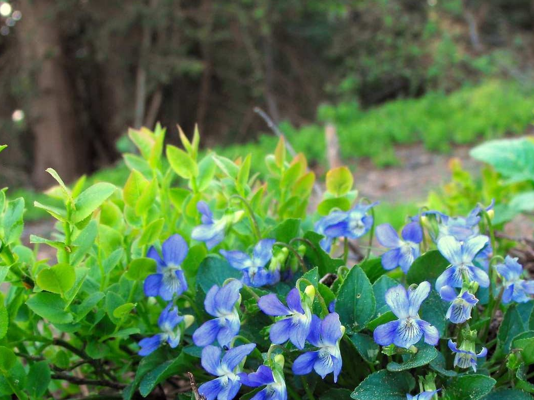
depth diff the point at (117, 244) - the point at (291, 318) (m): 0.05
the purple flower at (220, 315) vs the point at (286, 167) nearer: purple flower at (220, 315)
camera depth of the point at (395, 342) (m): 0.27
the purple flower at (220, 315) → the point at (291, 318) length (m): 0.03
